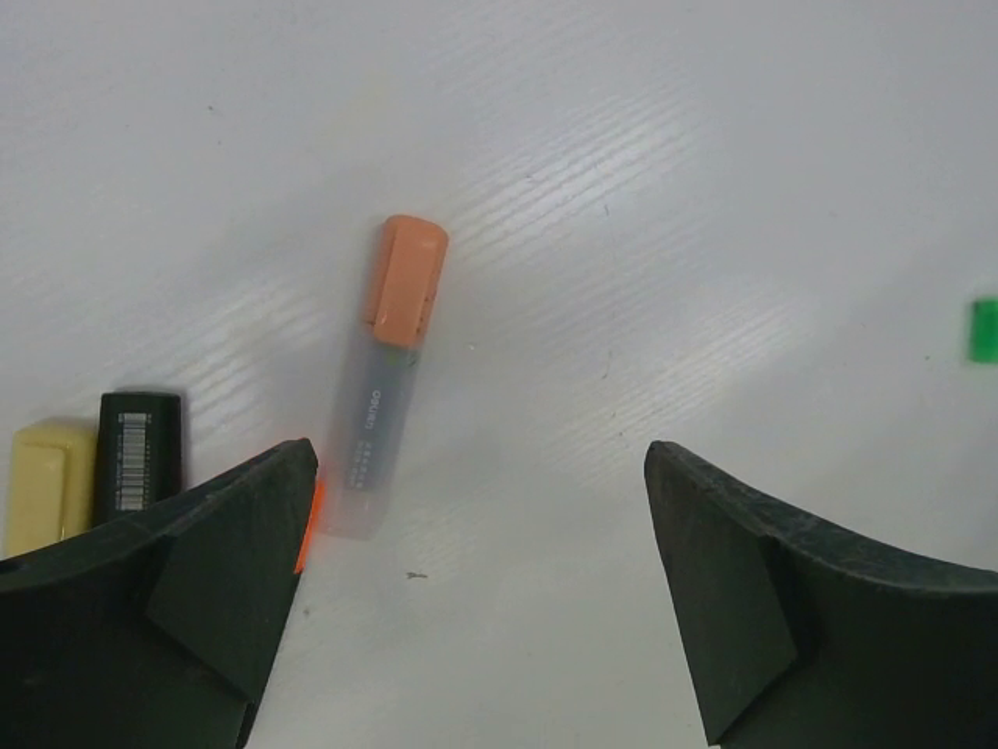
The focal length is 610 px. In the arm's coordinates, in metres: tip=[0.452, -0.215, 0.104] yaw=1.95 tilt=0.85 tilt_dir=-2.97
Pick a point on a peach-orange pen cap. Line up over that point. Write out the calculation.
Peach-orange pen cap: at (414, 242)
Going straight down, the gripper lands at: (439, 412)
Gap right in the picture ≈ -0.009 m
Gap up in the picture ≈ 0.061 m
Picture right, in the arm's axes = (cos(yaw), sin(yaw)) = (cos(1.95), sin(1.95)) = (-0.370, 0.929)
Picture up, in the arm's axes = (-sin(yaw), cos(yaw)) = (-0.929, -0.370)
Move = gap right × picture right + gap up × picture up = -0.009 × (-0.370, 0.929) + 0.061 × (-0.929, -0.370) = (-0.053, -0.031) m
Goal = tip + move = (0.452, -0.215) + (-0.053, -0.031) = (0.399, -0.246) m
Length of the move = √((-0.053)² + (-0.031)²) = 0.061 m
Lined up before moving (within 0.02 m)? 0.061 ≥ 0.02, so no
